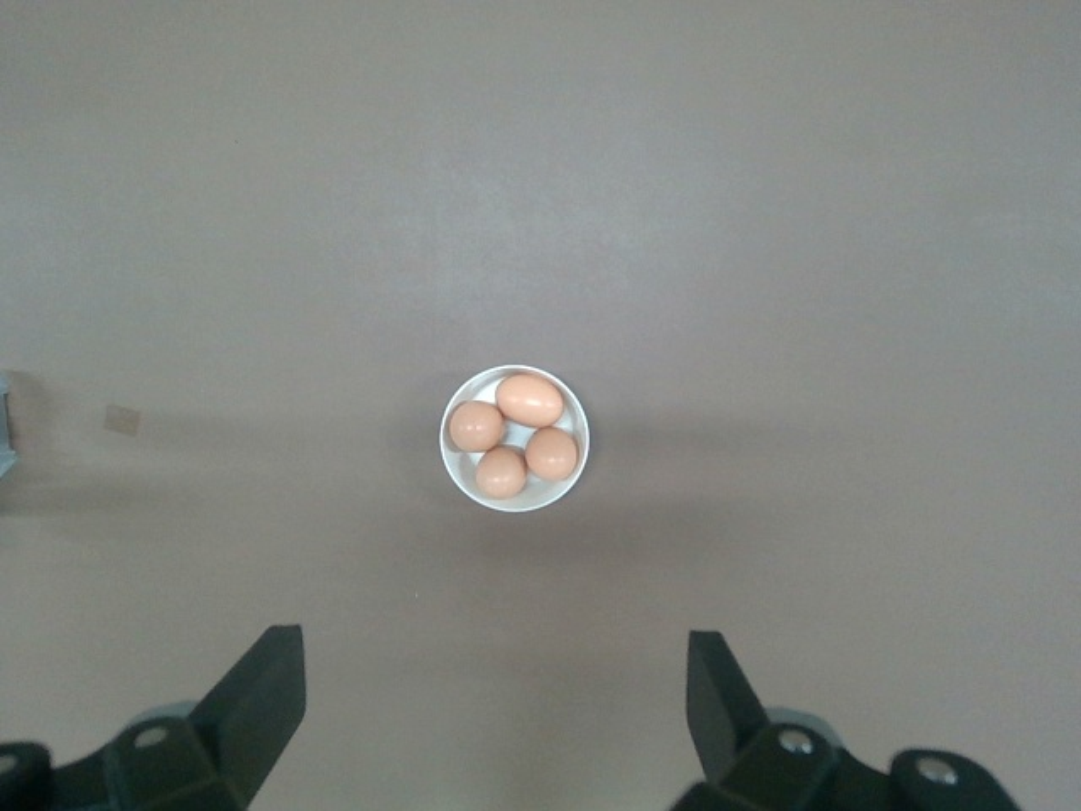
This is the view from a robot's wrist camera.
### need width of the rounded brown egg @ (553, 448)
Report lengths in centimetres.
I'd put it at 4.1 centimetres.

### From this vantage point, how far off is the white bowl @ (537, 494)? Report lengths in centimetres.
Somewhere near 53.8 centimetres.

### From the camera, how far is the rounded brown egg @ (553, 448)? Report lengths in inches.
20.6 inches.

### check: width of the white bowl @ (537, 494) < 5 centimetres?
No.

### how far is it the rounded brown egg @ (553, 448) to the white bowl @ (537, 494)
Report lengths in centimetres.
Somewhere around 4.3 centimetres.

